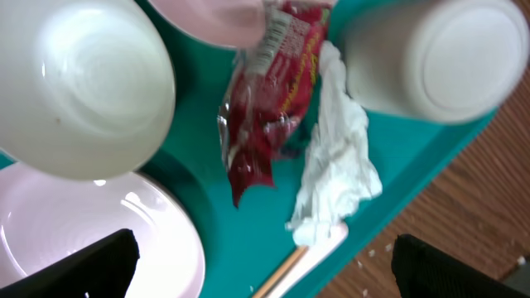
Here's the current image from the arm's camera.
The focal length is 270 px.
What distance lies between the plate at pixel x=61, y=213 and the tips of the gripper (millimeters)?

approximately 214 mm

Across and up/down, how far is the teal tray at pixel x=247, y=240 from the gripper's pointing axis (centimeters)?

1.6 cm to the left, 10.7 cm down

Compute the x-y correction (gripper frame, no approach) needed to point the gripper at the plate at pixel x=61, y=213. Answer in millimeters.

171 mm to the left, 74 mm down

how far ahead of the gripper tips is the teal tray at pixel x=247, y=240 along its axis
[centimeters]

approximately 11.1 cm

